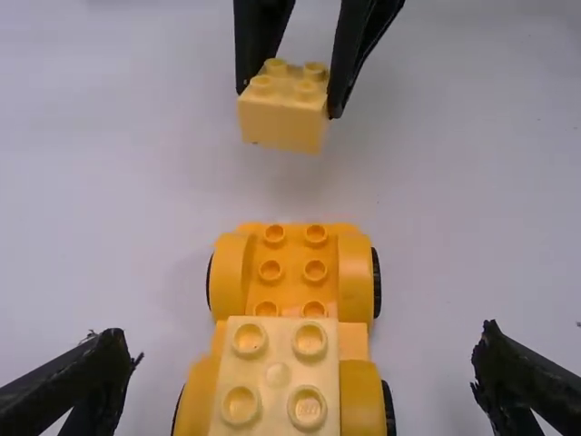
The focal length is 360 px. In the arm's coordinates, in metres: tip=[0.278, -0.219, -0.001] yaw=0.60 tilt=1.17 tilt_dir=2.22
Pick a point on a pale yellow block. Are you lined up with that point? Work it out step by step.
Pale yellow block: at (277, 374)
Where the gripper would land if lowered vertically: (300, 352)
Gap right in the image ≈ -0.008 m
Gap up in the image ≈ -0.006 m
Image right, in the arm's axes = (cos(yaw), sin(yaw)) = (cos(0.60), sin(0.60)) = (0.825, 0.565)
Image up, in the arm's axes = (-sin(yaw), cos(yaw)) = (-0.565, 0.825)
Move = gap right · image right + gap up · image up = -0.008 · (0.825, 0.565) + (-0.006) · (-0.565, 0.825) = (-0.003, -0.009) m
Target = tip + move = (0.278, -0.219) + (-0.003, -0.009) = (0.275, -0.228) m
Distance to move = √((-0.003)² + (-0.009)²) = 0.009 m
Lined up (within 0.02 m)? 0.009 < 0.02, so yes
